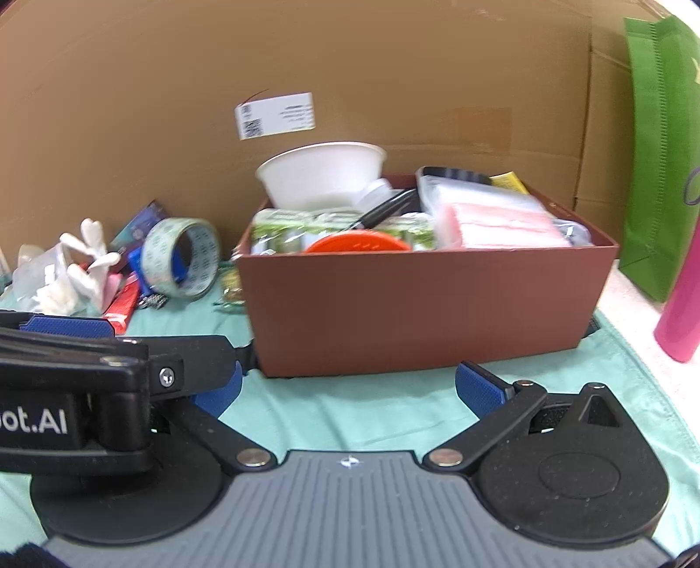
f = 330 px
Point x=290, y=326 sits 20.0cm from the camera.
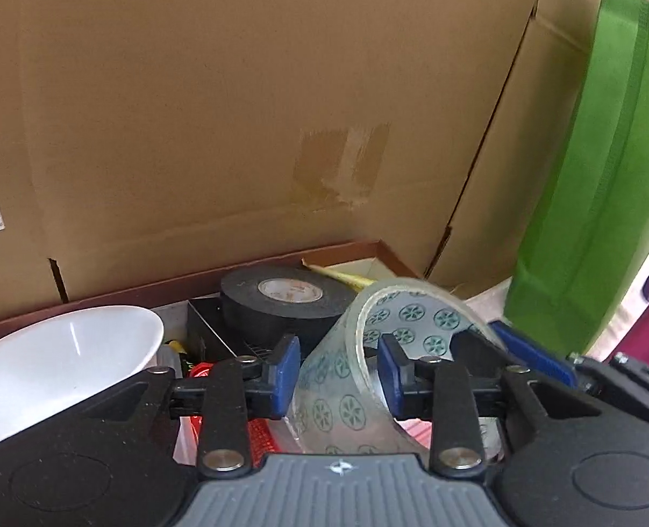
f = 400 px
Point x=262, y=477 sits 5.8cm from the camera.
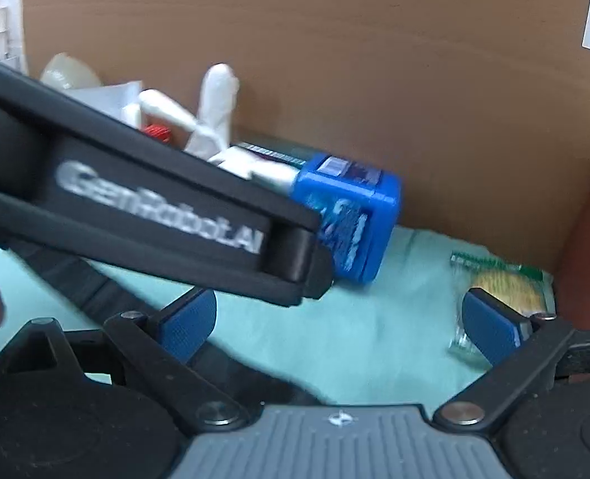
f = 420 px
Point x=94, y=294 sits 21.1cm from the camera.
